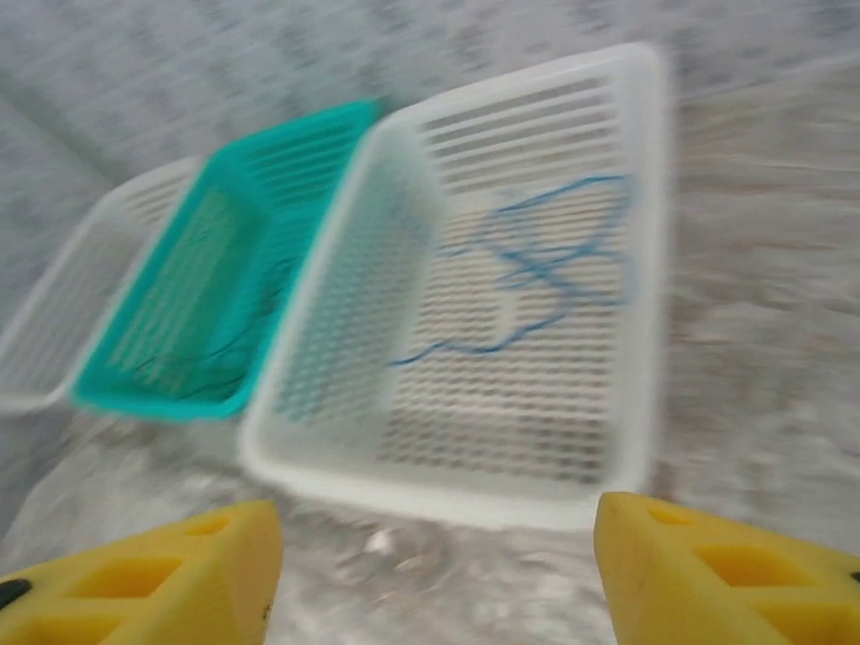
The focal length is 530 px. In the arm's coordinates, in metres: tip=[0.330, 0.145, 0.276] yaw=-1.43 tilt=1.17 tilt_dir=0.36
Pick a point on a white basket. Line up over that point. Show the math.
White basket: pixel (445, 491)
Spot straight below the gripper: below the picture
Gap right in the picture ≈ -0.074 m
Gap up in the picture ≈ 0.071 m
Picture right, in the arm's axes = (cos(yaw), sin(yaw)) = (cos(-1.43), sin(-1.43)) = (0.140, -0.990)
Picture up, in the arm's axes = (-sin(yaw), cos(yaw)) = (0.990, 0.140)
Move = gap right · picture right + gap up · picture up = -0.074 · (0.140, -0.990) + 0.071 · (0.990, 0.140) = (0.060, 0.083) m
New position = tip + move = (0.330, 0.145) + (0.060, 0.083) = (0.390, 0.228) m
Distance to move = √(0.060² + 0.083²) = 0.102 m
Lined up before moving (within 0.02 m)? 0.102 ≥ 0.02, so no
